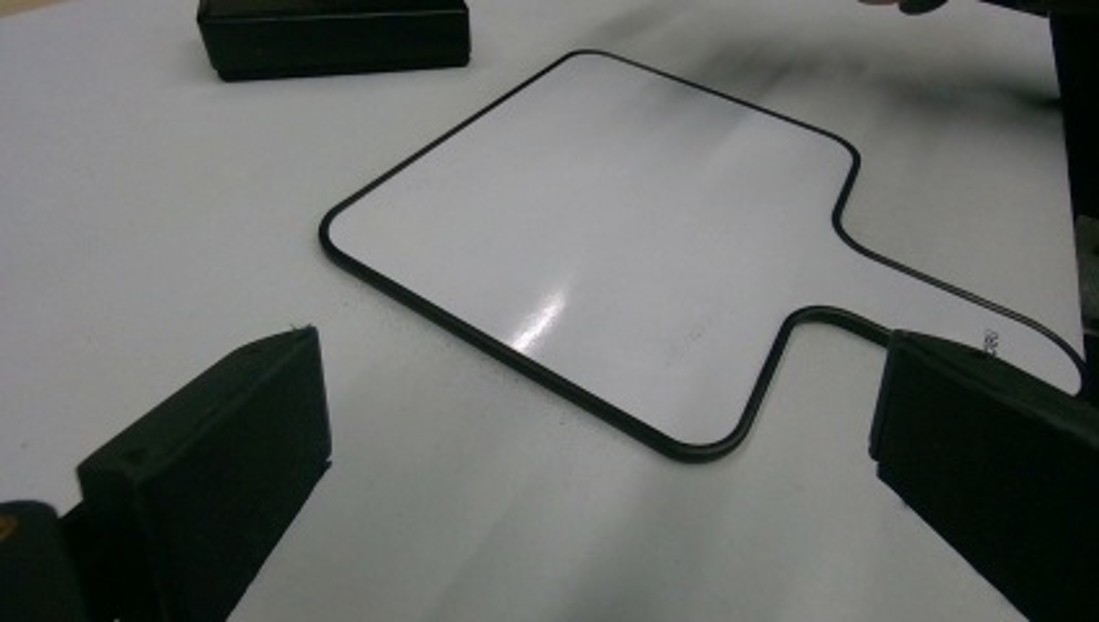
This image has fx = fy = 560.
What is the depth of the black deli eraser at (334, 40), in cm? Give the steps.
Real size ≈ 12.3 cm
Edges: (203, 40), (467, 40)
Apparent size = 467 − 203 = 264 px
Distance from the camera = focal length × real size ÷ apparent size = 560 × 12.3 ÷ 264 = 26.1 cm
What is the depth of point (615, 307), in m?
0.193
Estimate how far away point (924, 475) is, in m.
0.082
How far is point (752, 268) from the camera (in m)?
0.211
